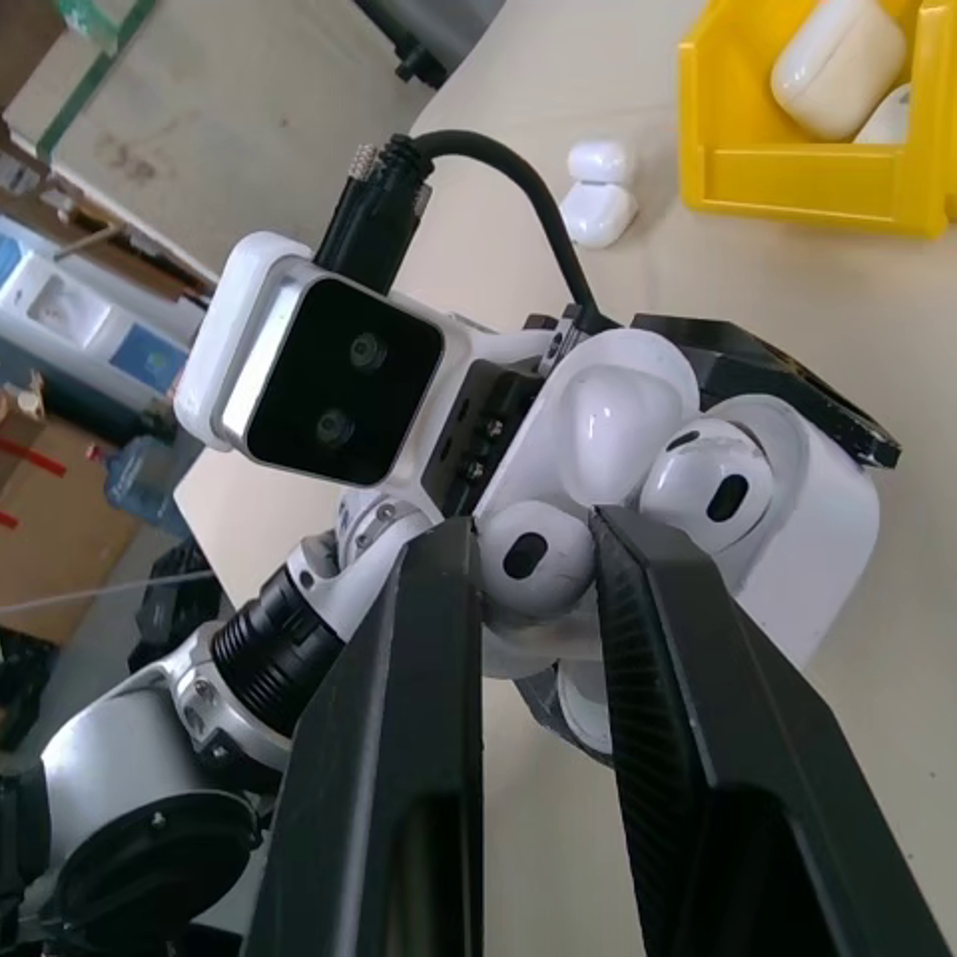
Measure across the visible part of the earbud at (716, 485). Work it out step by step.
Physical span ~ 1.8 cm
Edge pixels: (662, 452), (762, 514)
Span in the image = sqrt((762 - 662)**2 + (514 - 452)**2) = 118 px
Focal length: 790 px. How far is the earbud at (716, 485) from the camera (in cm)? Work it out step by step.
Depth = focal length * physical span / span in the image = 790 * 1.8 / 118 = 12.1 cm
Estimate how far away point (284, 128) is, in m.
1.114
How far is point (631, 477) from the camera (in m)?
0.115
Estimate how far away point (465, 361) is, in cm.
18.3
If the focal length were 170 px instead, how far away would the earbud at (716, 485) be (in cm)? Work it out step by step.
Depth = focal length * physical span / span in the image = 170 * 1.8 / 118 = 2.6 cm
